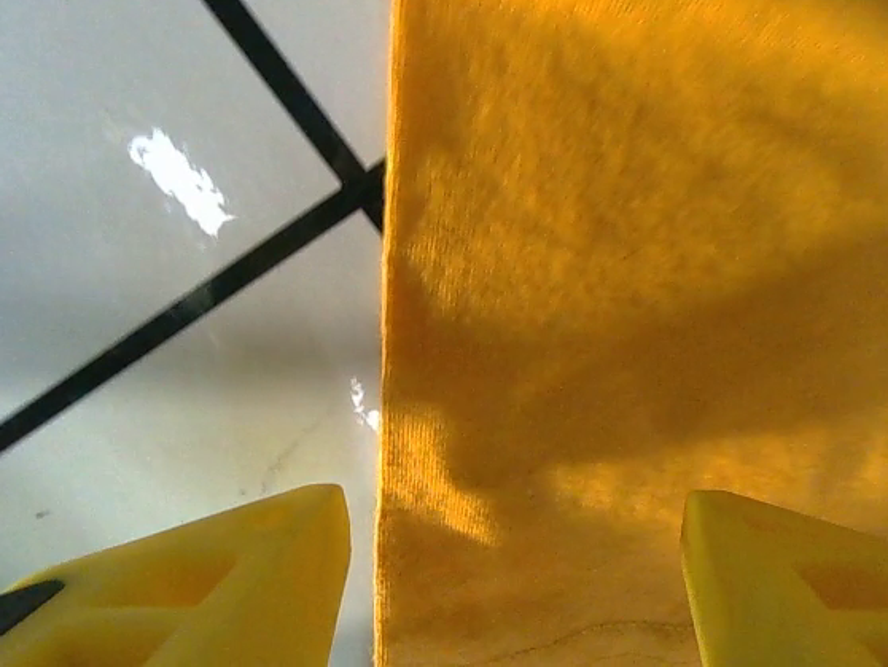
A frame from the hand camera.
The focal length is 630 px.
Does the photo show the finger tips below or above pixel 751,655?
In the photo, the finger tips are above pixel 751,655.
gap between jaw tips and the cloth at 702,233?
The straight-line distance between the gripper tips and the cloth at 702,233 is 0.051m.
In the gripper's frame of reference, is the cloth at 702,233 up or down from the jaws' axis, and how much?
The up/down move of the end effector in its own frame that lines it up with the cloth at 702,233 is 0.038m up.
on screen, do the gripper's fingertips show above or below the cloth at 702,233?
The gripper's fingertips appear below the cloth at 702,233 in the picture.
